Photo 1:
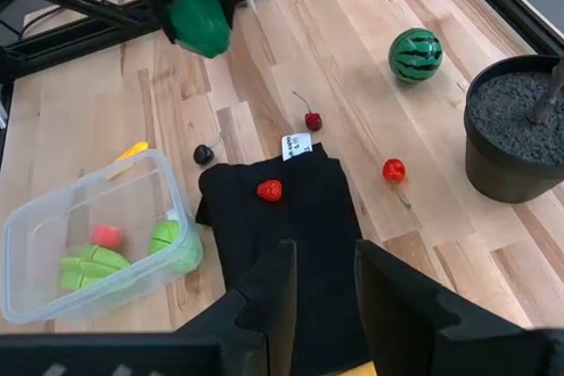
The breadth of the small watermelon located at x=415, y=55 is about 0.061 meters.
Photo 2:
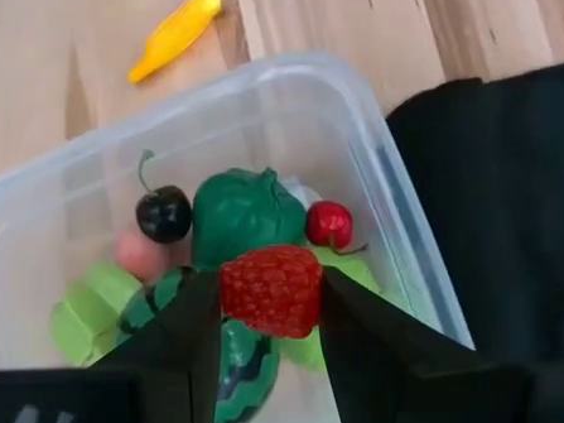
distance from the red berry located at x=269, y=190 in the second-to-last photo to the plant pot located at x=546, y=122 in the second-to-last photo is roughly 0.264 meters
